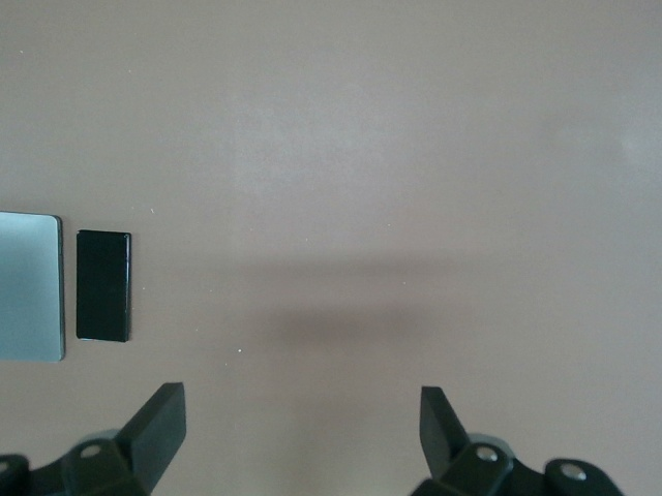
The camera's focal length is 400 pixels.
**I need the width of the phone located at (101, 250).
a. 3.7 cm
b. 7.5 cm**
b

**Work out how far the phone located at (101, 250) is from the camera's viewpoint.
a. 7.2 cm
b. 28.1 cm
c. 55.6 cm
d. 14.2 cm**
c

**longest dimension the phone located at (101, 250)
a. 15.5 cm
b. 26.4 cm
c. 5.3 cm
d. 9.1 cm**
a

